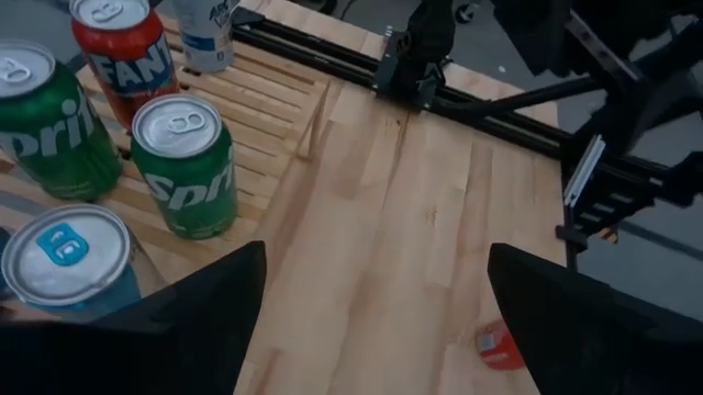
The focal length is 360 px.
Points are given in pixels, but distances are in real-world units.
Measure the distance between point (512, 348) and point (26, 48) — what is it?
529 mm

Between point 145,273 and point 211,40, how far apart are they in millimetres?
287

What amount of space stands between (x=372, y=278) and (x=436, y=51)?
408mm

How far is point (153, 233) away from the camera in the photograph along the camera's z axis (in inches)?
12.33

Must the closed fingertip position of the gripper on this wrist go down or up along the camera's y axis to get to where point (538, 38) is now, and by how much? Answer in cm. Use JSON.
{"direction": "up", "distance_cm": 12.8}

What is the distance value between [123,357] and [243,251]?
4.9 cm

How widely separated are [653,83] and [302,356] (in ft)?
1.451

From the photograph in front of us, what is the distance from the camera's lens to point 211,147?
0.233m

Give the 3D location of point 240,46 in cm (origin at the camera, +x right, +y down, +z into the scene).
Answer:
(-14.7, -20.1, 45.8)

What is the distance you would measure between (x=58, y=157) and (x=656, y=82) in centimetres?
44.3

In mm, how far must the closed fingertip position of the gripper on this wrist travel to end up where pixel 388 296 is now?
419

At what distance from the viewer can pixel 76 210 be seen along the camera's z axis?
0.179 m

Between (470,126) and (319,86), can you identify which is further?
(470,126)

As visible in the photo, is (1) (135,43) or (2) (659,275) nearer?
(1) (135,43)

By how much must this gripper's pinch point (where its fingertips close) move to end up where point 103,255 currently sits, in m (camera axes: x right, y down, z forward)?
(-0.131, 0.007, 0.061)

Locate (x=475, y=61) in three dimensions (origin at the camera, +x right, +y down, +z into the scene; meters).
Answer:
(0.805, -0.927, 2.352)

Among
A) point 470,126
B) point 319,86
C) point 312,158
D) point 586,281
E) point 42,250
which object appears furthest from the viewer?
point 470,126

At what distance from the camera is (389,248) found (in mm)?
550

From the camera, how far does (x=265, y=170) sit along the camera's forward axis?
0.374 meters

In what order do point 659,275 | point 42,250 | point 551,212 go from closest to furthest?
point 42,250
point 551,212
point 659,275

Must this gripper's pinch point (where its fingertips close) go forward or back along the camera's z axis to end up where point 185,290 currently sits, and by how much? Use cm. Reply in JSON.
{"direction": "back", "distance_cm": 3.8}

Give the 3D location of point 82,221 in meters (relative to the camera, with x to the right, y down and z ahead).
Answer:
(-0.136, 0.010, 0.177)

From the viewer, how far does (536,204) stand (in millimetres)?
664

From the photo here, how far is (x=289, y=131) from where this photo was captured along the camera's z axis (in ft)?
1.334

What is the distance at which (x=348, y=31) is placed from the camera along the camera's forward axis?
79.6 centimetres

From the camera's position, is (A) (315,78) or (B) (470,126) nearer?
(A) (315,78)

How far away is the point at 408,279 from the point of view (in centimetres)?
53.0
